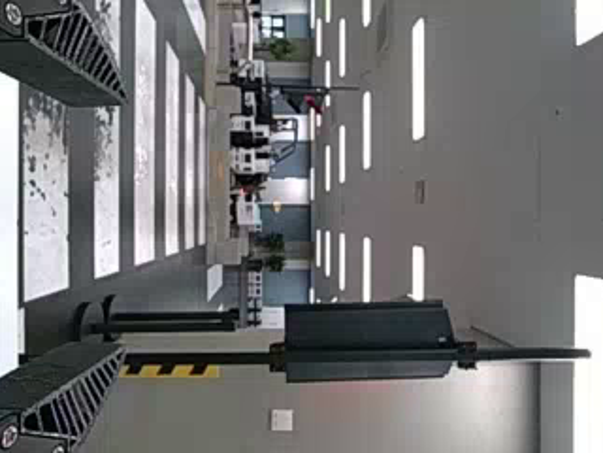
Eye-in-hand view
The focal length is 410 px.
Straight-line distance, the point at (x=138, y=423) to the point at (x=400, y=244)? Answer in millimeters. 3664 mm.
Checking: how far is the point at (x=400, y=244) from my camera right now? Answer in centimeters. 512.7 cm.
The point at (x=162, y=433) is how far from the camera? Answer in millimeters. 2336 mm.
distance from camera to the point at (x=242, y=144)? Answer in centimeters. 946.8 cm.
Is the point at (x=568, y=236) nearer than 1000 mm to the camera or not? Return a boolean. False
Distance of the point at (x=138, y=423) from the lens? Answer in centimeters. 232.5 cm.
